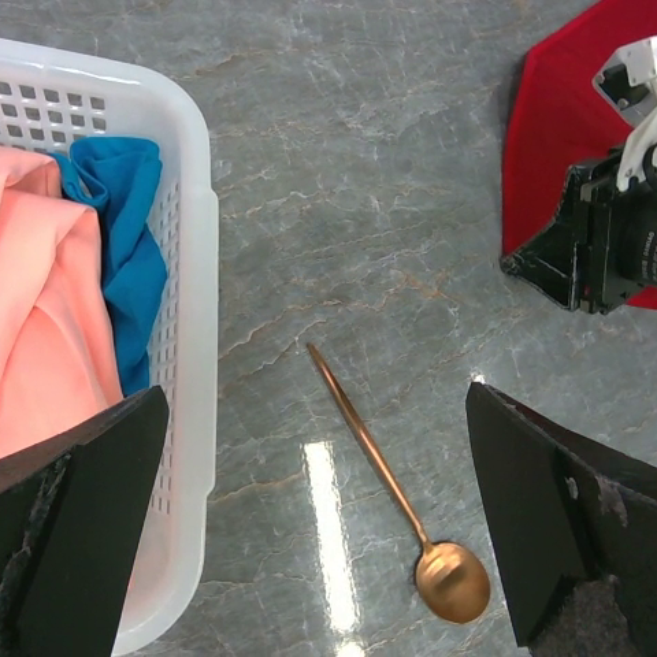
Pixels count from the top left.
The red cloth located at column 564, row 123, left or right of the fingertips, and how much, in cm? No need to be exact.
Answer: 22 cm right
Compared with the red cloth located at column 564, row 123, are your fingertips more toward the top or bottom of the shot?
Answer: bottom
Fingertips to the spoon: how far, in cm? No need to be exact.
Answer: 27 cm
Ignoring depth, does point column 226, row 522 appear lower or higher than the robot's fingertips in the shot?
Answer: lower
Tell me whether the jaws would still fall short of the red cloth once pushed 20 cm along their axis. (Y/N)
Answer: Y
